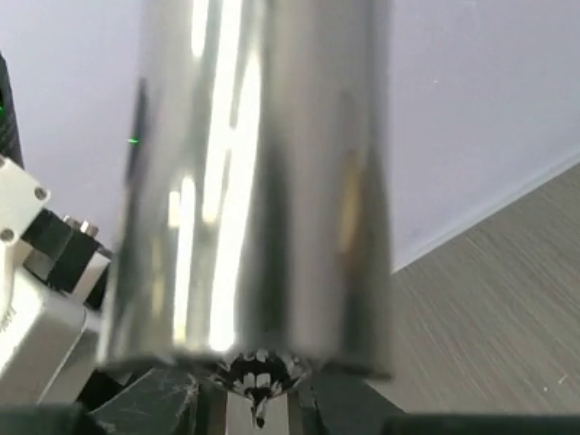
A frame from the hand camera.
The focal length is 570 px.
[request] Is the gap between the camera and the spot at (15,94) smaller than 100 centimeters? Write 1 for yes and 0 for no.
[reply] 1
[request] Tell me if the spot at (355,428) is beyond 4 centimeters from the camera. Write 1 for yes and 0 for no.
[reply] 1
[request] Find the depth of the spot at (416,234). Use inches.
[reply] 30.8 inches
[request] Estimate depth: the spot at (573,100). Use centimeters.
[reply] 73.9 centimeters
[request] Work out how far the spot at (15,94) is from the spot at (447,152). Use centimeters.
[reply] 50.6 centimeters
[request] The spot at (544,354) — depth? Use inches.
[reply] 20.7 inches
